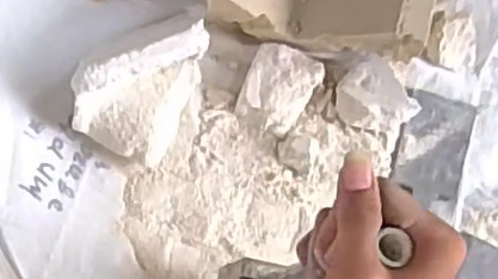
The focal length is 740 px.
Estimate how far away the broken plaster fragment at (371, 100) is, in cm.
67.1
